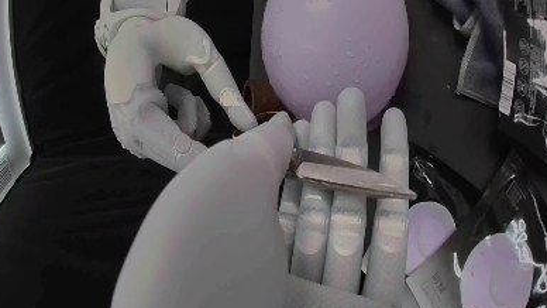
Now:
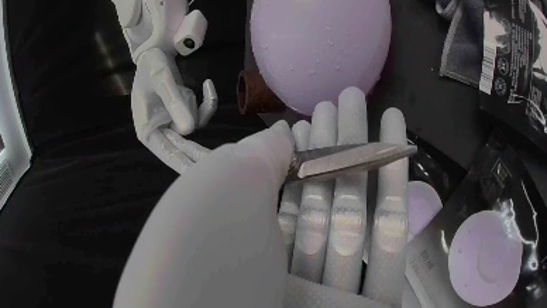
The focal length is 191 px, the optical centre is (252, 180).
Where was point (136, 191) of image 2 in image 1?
[138, 196]
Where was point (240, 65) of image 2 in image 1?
[246, 75]
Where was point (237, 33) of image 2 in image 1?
[244, 41]
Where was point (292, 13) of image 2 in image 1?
[308, 21]
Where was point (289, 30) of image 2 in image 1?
[305, 39]
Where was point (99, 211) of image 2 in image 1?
[100, 214]
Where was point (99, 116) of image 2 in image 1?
[103, 119]
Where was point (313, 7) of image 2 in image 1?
[331, 16]
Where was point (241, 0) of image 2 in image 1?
[249, 9]
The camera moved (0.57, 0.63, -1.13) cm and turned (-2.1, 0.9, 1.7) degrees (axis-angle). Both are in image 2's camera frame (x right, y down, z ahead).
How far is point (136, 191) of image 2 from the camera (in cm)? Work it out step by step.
In image 1: (138, 196)
Lens distortion: too large to triangulate
Depth ≈ 77.9 cm
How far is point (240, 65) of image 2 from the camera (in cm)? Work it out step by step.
In image 1: (246, 75)
Lens distortion: too large to triangulate
Depth ≈ 122.3 cm
